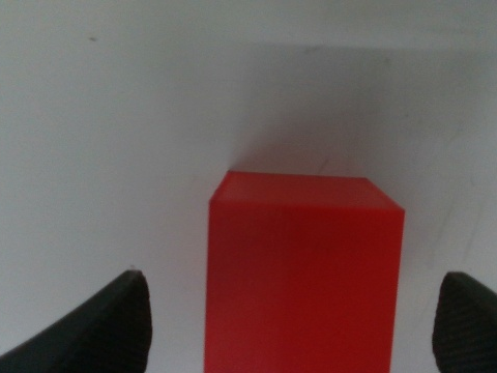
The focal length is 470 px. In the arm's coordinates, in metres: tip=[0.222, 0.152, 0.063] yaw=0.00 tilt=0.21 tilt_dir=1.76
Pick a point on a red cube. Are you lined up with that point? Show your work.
Red cube: pixel (303, 275)
Where the gripper would land: (292, 306)
Gap right in the image ≈ 0.003 m
Gap up in the image ≈ 0.008 m
Image right, in the arm's axes = (cos(yaw), sin(yaw)) = (cos(0.00), sin(0.00)) = (1.000, 0.000)
Image up, in the arm's axes = (-sin(yaw), cos(yaw)) = (0.000, 1.000)
Move = gap right × image right + gap up × image up = 0.003 × (1.000, 0.000) + 0.008 × (0.000, 1.000) = (0.003, 0.008) m
Target = tip + move = (0.222, 0.152) + (0.003, 0.008) = (0.225, 0.160) m
Distance to move = √(0.003² + 0.008²) = 0.009 m
Lined up (within 0.02 m)? 0.009 < 0.02, so yes
